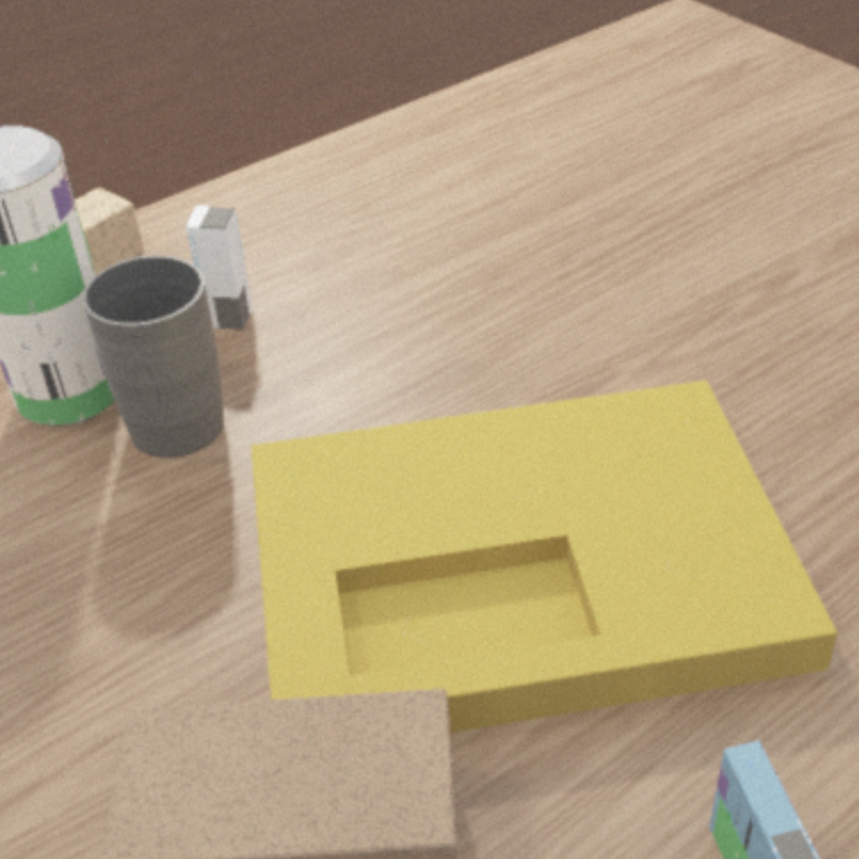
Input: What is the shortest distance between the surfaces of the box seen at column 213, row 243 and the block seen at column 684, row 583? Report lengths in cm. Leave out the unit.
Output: 11.5
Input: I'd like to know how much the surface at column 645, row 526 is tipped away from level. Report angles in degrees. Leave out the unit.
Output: 0
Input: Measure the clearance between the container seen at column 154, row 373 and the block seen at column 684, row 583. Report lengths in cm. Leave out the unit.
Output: 3.3
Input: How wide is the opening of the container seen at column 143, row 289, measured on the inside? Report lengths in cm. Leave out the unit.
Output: 4.9
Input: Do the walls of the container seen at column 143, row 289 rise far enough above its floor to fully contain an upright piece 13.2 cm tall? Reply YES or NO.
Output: NO
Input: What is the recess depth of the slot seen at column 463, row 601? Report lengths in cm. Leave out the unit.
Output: 1.4
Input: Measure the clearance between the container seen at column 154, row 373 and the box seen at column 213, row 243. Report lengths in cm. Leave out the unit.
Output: 5.0
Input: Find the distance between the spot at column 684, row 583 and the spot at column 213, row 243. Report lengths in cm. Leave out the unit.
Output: 28.9
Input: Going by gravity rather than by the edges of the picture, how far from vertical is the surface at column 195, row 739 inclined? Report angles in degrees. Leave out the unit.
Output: 90
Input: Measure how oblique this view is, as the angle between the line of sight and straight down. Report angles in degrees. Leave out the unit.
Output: 49
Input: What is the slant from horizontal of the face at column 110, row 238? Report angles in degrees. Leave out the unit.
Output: 90
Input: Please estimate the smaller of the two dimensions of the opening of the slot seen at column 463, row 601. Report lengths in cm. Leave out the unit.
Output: 5.2
